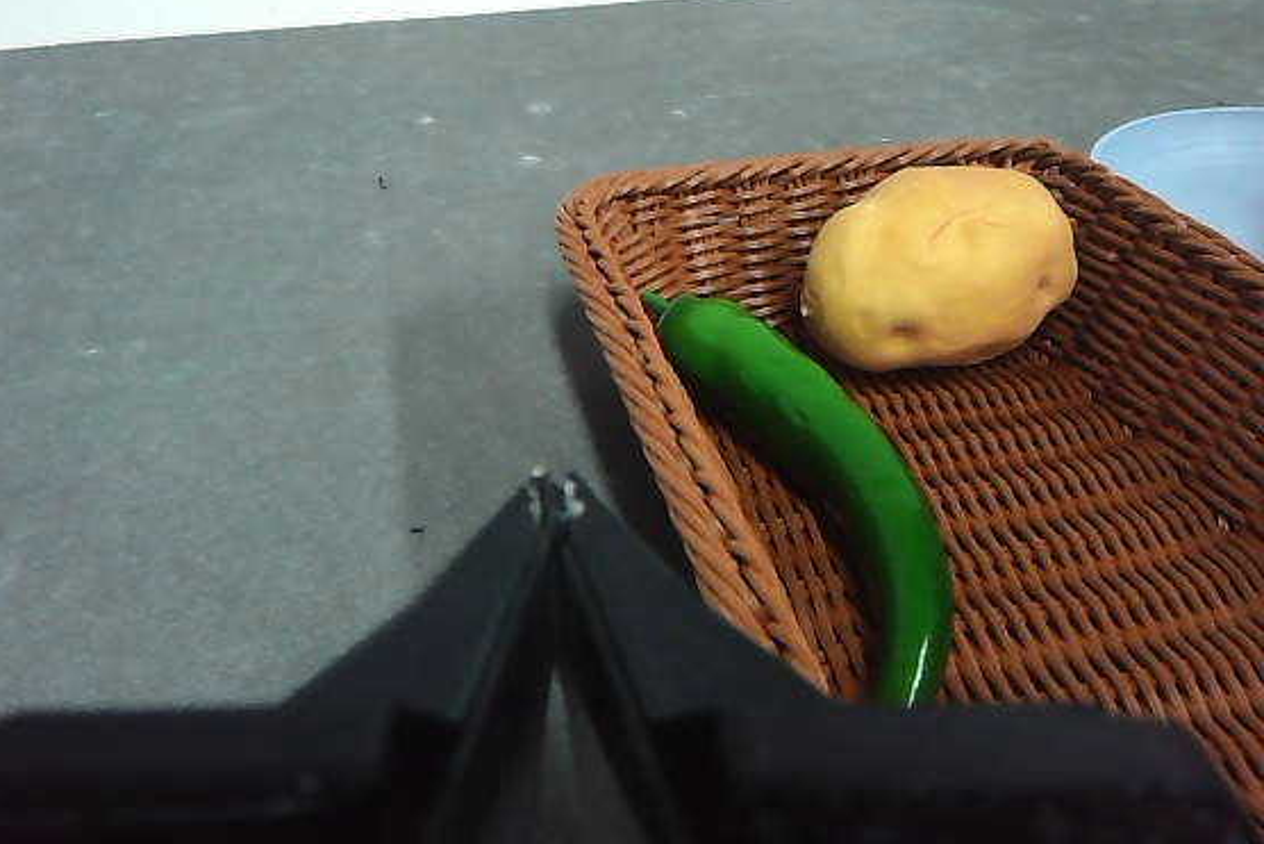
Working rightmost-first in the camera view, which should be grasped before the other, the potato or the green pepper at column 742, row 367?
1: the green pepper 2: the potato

2

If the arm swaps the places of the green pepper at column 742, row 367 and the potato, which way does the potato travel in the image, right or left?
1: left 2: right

1

